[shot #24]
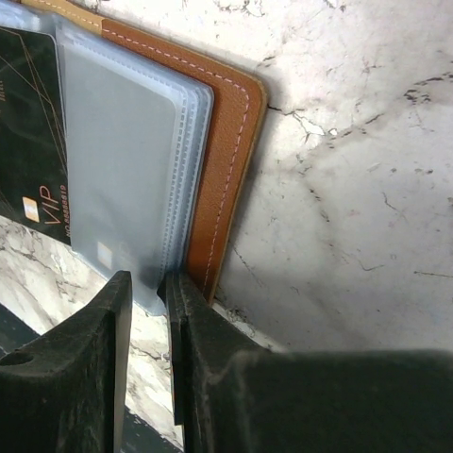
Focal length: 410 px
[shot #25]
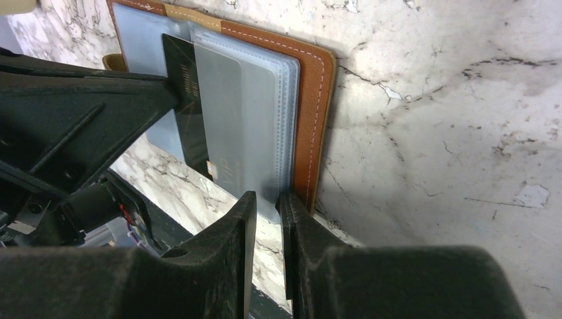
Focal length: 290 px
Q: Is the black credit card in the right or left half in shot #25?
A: left
